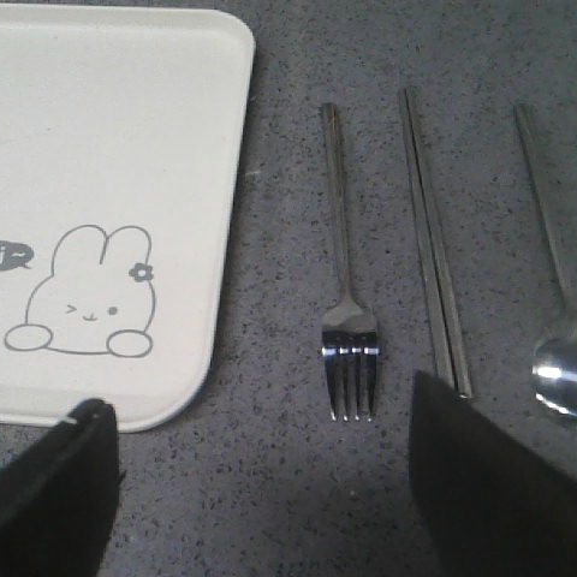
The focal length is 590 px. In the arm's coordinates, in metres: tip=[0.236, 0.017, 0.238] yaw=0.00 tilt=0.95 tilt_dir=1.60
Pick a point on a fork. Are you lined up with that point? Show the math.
Fork: pixel (349, 325)
Going straight down, the gripper lands at: (287, 549)
Offset right in the picture ≈ 0.032 m
Offset up in the picture ≈ 0.089 m
Picture right, in the arm's axes = (cos(yaw), sin(yaw)) = (cos(0.00), sin(0.00)) = (1.000, 0.000)
Picture up, in the arm's axes = (-sin(yaw), cos(yaw)) = (0.000, 1.000)
Move = offset right × picture right + offset up × picture up = 0.032 × (1.000, 0.000) + 0.089 × (0.000, 1.000) = (0.032, 0.089) m
Target = tip + move = (0.236, 0.017) + (0.032, 0.089) = (0.268, 0.106) m
Length of the move = √(0.032² + 0.089²) = 0.095 m
Lined up (within 0.02 m)? 0.095 ≥ 0.02, so no
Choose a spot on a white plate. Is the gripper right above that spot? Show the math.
White plate: pixel (79, 129)
Going straight down, the gripper lands at: (287, 549)
Offset right in the picture ≈ -0.108 m
Offset up in the picture ≈ 0.221 m
Picture right, in the arm's axes = (cos(yaw), sin(yaw)) = (cos(0.00), sin(0.00)) = (1.000, 0.000)
Picture up, in the arm's axes = (-sin(yaw), cos(yaw)) = (0.000, 1.000)
Move = offset right × picture right + offset up × picture up = -0.108 × (1.000, 0.000) + 0.221 × (0.000, 1.000) = (-0.108, 0.221) m
Target = tip + move = (0.236, 0.017) + (-0.108, 0.221) = (0.128, 0.238) m
Length of the move = √((-0.108)² + 0.221²) = 0.246 m
Lined up (within 0.02 m)? 0.246 ≥ 0.02, so no
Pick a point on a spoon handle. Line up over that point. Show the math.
Spoon handle: pixel (543, 186)
Going straight down, the gripper lands at: (287, 549)
Offset right in the picture ≈ 0.138 m
Offset up in the picture ≈ 0.166 m
Picture right, in the arm's axes = (cos(yaw), sin(yaw)) = (cos(0.00), sin(0.00)) = (1.000, 0.000)
Picture up, in the arm's axes = (-sin(yaw), cos(yaw)) = (0.000, 1.000)
Move = offset right × picture right + offset up × picture up = 0.138 × (1.000, 0.000) + 0.166 × (0.000, 1.000) = (0.138, 0.166) m
Target = tip + move = (0.236, 0.017) + (0.138, 0.166) = (0.374, 0.183) m
Length of the move = √(0.138² + 0.166²) = 0.216 m
Lined up to begin with (within 0.02 m)? 0.216 ≥ 0.02, so no
